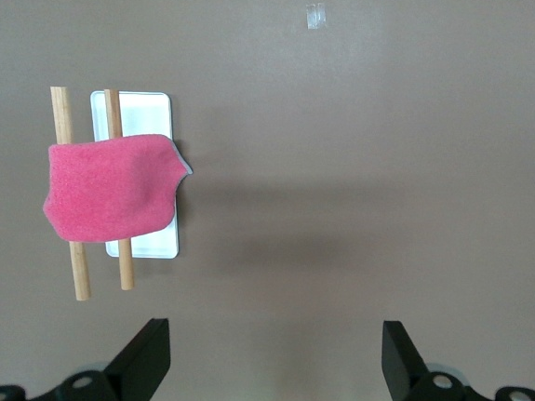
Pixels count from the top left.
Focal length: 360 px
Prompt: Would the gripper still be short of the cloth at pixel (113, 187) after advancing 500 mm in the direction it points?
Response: no

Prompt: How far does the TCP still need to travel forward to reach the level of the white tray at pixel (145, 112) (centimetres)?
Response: ~34.0 cm

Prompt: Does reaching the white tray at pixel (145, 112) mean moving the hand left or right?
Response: left

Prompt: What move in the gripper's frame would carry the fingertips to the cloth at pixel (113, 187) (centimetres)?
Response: left: 19.7 cm, up: 4.6 cm, forward: 23.6 cm

